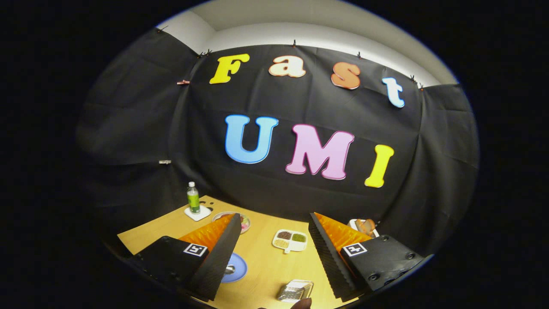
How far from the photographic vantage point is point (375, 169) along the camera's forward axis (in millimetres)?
681

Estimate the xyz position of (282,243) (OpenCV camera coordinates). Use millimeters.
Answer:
(18, 430, 534)

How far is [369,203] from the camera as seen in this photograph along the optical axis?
727 millimetres

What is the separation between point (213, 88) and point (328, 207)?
1.142 metres

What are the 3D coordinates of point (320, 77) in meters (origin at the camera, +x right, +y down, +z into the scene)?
(0.238, -0.534, 0.631)

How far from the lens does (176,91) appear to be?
2.338 feet

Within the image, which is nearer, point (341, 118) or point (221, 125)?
point (341, 118)

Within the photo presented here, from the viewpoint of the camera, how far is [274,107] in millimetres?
711

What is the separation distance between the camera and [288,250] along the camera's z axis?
0.480 metres

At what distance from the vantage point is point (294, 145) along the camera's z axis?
73.7cm

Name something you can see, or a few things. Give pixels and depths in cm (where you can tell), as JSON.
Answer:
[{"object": "white divided dish", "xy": [290, 240], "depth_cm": 55.9}, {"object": "small bowl", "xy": [244, 222], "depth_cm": 67.2}, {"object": "white coaster", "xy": [197, 212], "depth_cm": 63.9}, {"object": "spoon bowl", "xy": [230, 269]}, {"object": "wooden desk", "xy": [266, 261], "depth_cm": 41.2}, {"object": "wire cutlery holder", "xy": [294, 290]}]

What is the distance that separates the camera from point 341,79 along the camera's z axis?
61.3cm

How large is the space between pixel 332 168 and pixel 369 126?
35.2cm

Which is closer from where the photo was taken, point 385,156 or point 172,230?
point 172,230

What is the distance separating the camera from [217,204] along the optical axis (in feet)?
2.726

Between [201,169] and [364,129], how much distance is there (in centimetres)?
106.2

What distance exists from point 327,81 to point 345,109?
211 mm

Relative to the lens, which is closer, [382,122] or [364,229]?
[364,229]
